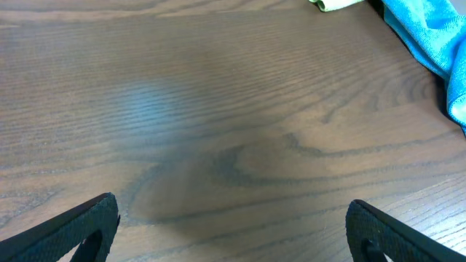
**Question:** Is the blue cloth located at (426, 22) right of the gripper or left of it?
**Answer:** right

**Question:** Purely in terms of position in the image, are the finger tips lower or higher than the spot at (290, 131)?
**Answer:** lower

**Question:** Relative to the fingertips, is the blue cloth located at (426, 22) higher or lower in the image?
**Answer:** higher

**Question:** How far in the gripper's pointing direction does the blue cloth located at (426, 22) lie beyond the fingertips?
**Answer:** approx. 29.3 cm

